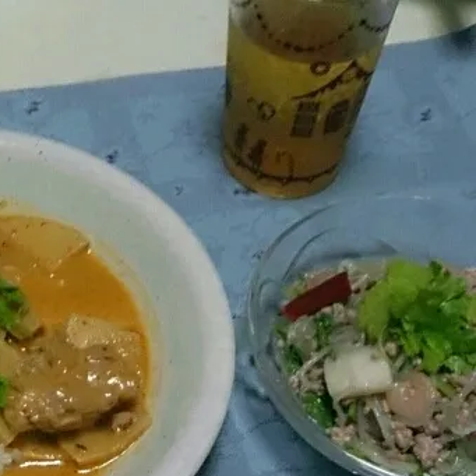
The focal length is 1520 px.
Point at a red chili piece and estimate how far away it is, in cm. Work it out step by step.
Pixel: (318, 298)
Edges: (284, 314), (349, 282)
Apparent span = √((349 − 284)² + (314 − 282)²) = 72 px
Physical span ≈ 3.7 cm
Depth = focal length × physical span ÷ apparent span = 1520 × 3.7 ÷ 72 = 78.1 cm
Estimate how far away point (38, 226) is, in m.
0.798
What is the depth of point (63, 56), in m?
0.917
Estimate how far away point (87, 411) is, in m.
0.708
